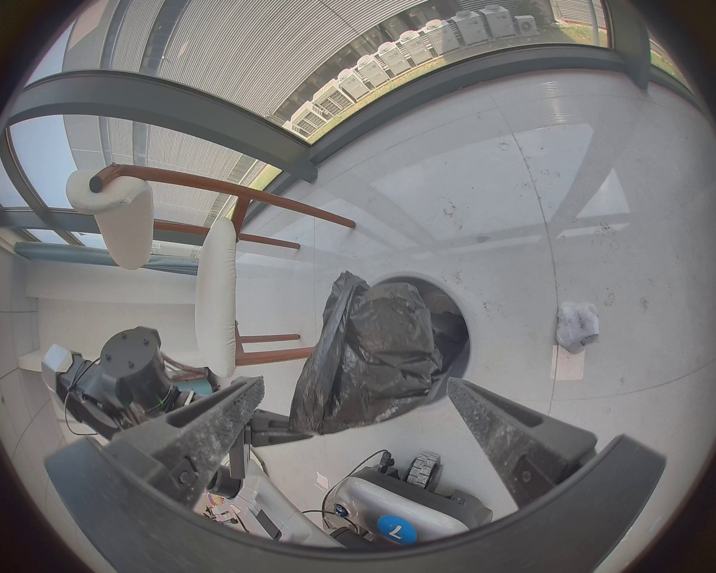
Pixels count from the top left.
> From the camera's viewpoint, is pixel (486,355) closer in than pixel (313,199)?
yes
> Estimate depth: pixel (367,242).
Approximately 64.3 cm.
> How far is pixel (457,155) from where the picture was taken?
Somewhere near 45.3 cm.
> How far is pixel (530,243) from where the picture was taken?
That's 35.0 cm.
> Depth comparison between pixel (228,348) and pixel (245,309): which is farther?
I'd go with pixel (245,309).
